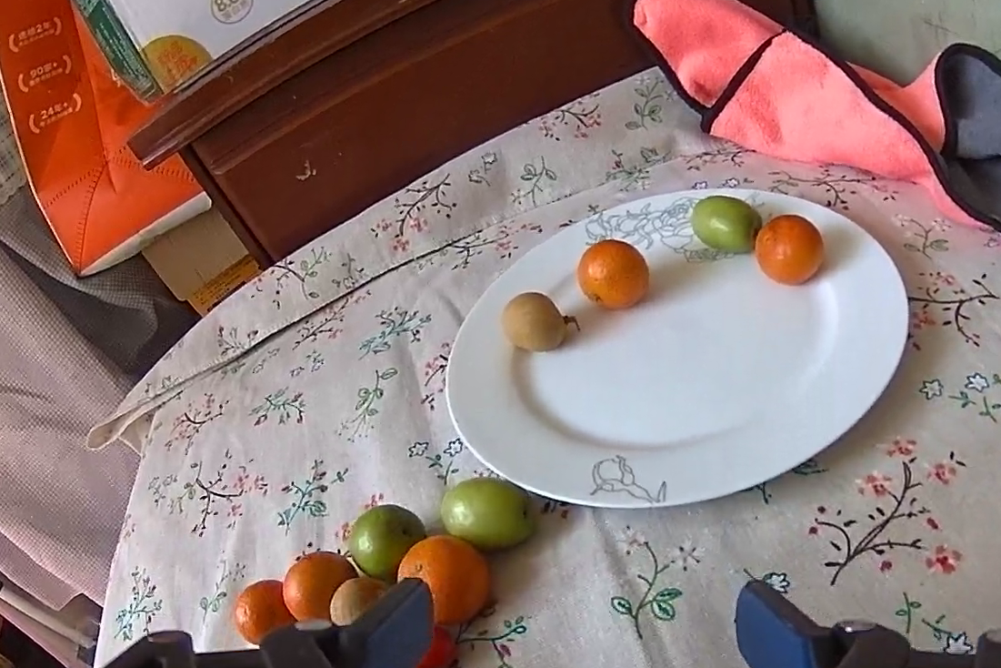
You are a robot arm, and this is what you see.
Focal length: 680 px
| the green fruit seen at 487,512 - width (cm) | 3.5 |
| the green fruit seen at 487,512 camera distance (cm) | 24.2 |
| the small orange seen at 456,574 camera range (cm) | 22.8 |
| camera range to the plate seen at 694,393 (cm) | 26.8 |
